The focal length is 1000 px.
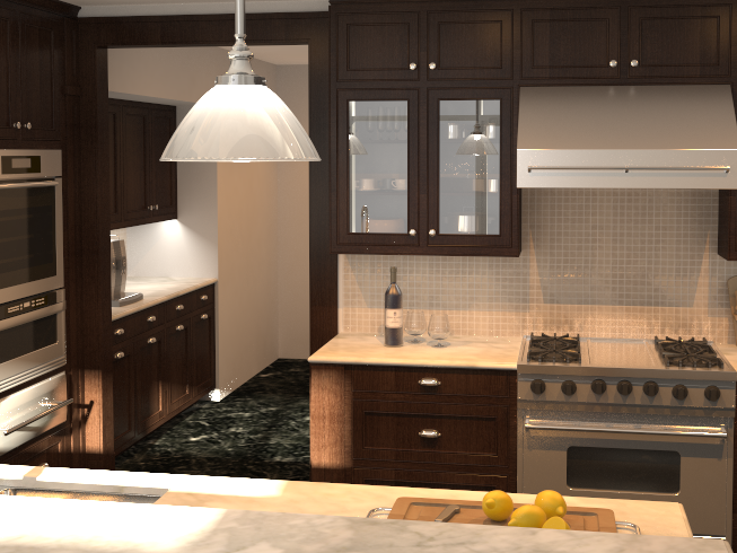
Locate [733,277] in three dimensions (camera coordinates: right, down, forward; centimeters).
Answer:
(172, 0, 468)

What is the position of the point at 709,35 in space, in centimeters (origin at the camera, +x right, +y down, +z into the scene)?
(152, -107, 434)

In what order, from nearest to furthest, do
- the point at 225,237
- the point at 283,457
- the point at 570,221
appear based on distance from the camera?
the point at 570,221 → the point at 283,457 → the point at 225,237

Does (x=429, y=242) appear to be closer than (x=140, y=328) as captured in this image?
Yes

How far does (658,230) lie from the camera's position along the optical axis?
4771 millimetres

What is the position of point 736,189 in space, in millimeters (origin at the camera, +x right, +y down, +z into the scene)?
(1539, -365, 4112)

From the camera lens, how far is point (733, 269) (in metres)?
4.72

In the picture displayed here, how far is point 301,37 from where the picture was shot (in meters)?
4.99

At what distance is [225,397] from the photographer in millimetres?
7540

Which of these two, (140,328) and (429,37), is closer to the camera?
(429,37)

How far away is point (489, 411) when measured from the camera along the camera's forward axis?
14.5 feet

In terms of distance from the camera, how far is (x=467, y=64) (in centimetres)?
456

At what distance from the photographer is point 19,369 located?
15.6 feet

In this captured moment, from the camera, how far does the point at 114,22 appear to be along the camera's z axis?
16.9ft

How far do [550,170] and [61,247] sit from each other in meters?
2.52

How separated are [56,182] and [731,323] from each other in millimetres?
3374

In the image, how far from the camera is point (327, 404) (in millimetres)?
4562

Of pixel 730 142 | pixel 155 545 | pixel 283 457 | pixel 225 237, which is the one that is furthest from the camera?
pixel 225 237

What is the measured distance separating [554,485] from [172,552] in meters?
2.80

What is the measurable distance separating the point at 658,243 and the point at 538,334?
2.41 feet

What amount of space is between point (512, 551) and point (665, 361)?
265 cm

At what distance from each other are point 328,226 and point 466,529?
10.6ft

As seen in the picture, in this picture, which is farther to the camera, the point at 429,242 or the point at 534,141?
the point at 429,242
